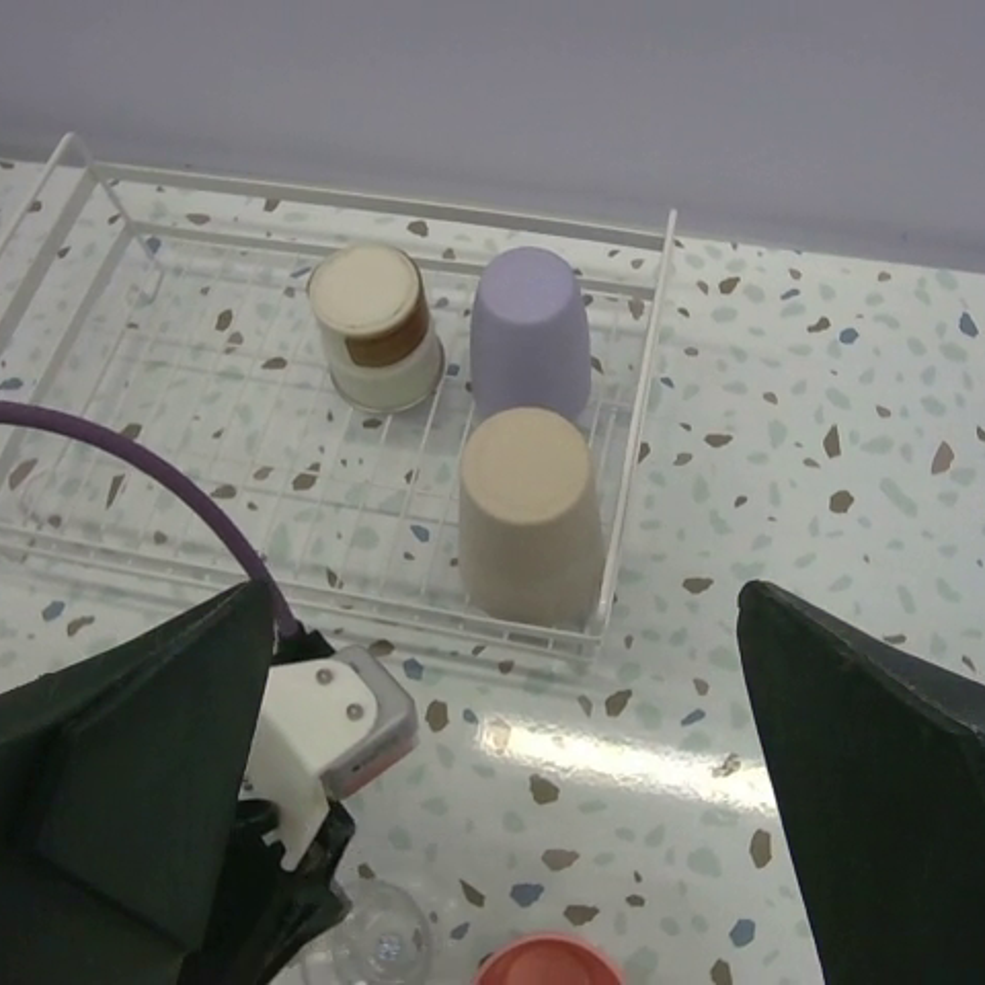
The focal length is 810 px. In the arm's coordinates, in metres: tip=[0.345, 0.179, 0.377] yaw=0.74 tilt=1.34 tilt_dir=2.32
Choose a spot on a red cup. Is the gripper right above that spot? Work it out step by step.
Red cup: pixel (565, 955)
Going straight down, the gripper lands at: (542, 812)
Error right in the picture ≈ 0.011 m
Error up in the picture ≈ -0.070 m
Picture right, in the arm's axes = (cos(yaw), sin(yaw)) = (cos(0.74), sin(0.74)) = (0.738, 0.674)
Picture up, in the arm's axes = (-sin(yaw), cos(yaw)) = (-0.674, 0.738)
Move = error right · picture right + error up · picture up = 0.011 · (0.738, 0.674) + (-0.070) · (-0.674, 0.738) = (0.055, -0.044) m
Goal = tip + move = (0.345, 0.179) + (0.055, -0.044) = (0.400, 0.135) m
Length of the move = √(0.055² + (-0.044)²) = 0.070 m
Lined up (within 0.02 m)? 0.070 ≥ 0.02, so no
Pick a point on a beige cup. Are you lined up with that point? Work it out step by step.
Beige cup: pixel (528, 507)
Going straight down, the gripper lands at: (542, 812)
Error right in the picture ≈ -0.001 m
Error up in the picture ≈ 0.109 m
Picture right, in the arm's axes = (cos(yaw), sin(yaw)) = (cos(0.74), sin(0.74)) = (0.738, 0.674)
Picture up, in the arm's axes = (-sin(yaw), cos(yaw)) = (-0.674, 0.738)
Move = error right · picture right + error up · picture up = -0.001 · (0.738, 0.674) + 0.109 · (-0.674, 0.738) = (-0.074, 0.080) m
Goal = tip + move = (0.345, 0.179) + (-0.074, 0.080) = (0.271, 0.259) m
Length of the move = √((-0.074)² + 0.080²) = 0.109 m
Lined up (within 0.02 m)? 0.109 ≥ 0.02, so no
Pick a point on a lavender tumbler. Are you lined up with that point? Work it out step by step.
Lavender tumbler: pixel (528, 312)
Going straight down, the gripper lands at: (542, 812)
Error right in the picture ≈ 0.000 m
Error up in the picture ≈ 0.234 m
Picture right, in the arm's axes = (cos(yaw), sin(yaw)) = (cos(0.74), sin(0.74)) = (0.738, 0.674)
Picture up, in the arm's axes = (-sin(yaw), cos(yaw)) = (-0.674, 0.738)
Move = error right · picture right + error up · picture up = 0.000 · (0.738, 0.674) + 0.234 · (-0.674, 0.738) = (-0.158, 0.173) m
Goal = tip + move = (0.345, 0.179) + (-0.158, 0.173) = (0.187, 0.352) m
Length of the move = √((-0.158)² + 0.173²) = 0.234 m
Lined up (within 0.02 m)? 0.234 ≥ 0.02, so no
